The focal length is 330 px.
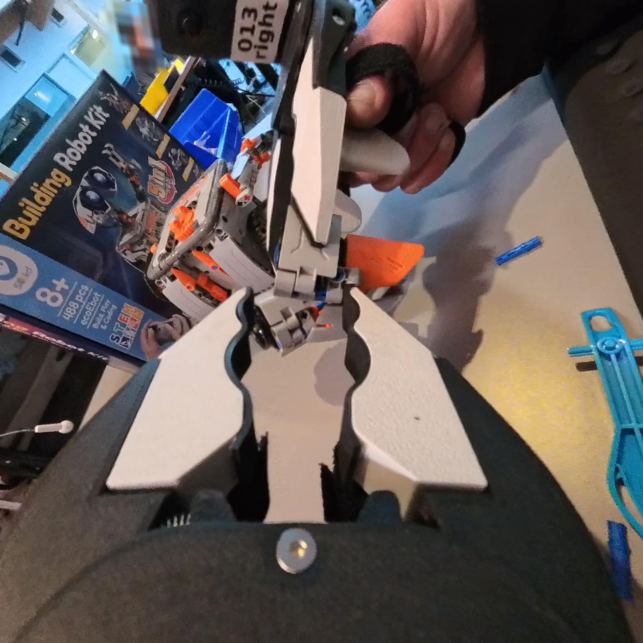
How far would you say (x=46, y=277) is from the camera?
298mm

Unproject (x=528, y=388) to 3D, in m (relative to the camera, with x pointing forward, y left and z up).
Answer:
(0.171, -0.102, -0.033)

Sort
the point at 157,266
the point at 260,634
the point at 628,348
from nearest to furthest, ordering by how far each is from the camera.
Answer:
the point at 260,634 → the point at 628,348 → the point at 157,266

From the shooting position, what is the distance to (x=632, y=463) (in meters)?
0.134

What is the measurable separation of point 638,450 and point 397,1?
232 millimetres

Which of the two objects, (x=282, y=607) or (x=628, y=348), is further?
(x=628, y=348)

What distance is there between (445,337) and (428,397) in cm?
13.6

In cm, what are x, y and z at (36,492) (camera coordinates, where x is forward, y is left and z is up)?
(5.7, 5.3, -3.1)

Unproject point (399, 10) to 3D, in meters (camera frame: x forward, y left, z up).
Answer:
(0.168, -0.038, 0.156)

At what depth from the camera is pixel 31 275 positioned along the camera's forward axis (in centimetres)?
28.9

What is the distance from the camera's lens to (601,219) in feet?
0.612

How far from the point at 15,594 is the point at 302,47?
0.221 meters

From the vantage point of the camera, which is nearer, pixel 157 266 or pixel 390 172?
pixel 390 172

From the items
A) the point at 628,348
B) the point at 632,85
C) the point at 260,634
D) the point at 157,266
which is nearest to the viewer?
the point at 260,634

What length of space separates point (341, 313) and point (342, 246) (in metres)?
0.032

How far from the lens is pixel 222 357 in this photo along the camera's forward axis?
9.1cm

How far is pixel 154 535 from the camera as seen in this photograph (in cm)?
4.9

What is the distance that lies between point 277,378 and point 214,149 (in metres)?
0.533

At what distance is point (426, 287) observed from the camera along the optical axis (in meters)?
0.234

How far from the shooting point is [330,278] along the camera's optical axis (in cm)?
14.2

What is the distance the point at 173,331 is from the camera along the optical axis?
401mm

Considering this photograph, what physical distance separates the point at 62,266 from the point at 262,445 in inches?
10.55
